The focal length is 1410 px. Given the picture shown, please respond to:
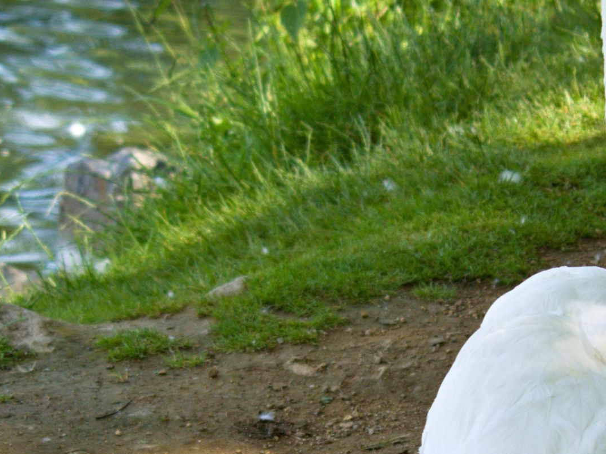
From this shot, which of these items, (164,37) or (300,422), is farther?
(164,37)

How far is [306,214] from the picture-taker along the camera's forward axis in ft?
24.7

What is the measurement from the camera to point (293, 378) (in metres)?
5.85

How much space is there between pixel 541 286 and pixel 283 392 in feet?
8.35

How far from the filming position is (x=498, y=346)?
303cm

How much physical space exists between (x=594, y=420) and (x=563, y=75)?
577cm

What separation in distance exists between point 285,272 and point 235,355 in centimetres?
75

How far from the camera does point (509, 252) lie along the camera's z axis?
653 centimetres

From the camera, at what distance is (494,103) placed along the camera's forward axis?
8194mm

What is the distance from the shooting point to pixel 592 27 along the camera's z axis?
9.06m

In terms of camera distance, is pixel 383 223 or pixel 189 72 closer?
pixel 383 223

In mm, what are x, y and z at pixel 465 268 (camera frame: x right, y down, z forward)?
(738, 191, 6446)

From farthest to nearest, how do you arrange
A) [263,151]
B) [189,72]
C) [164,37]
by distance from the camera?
[164,37], [189,72], [263,151]

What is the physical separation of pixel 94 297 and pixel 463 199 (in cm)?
198

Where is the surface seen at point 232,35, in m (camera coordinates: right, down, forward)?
(-0.61, -1.64, 12.18)

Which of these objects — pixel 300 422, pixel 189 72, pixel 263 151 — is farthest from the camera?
pixel 189 72

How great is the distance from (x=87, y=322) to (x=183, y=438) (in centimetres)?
151

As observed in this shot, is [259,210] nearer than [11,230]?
Yes

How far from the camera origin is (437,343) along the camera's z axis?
19.5 ft

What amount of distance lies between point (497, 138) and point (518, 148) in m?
0.21

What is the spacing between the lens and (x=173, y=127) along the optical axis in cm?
952

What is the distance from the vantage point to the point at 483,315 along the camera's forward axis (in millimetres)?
6195

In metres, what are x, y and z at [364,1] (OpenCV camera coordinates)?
(0.40, -1.48, 9.39)
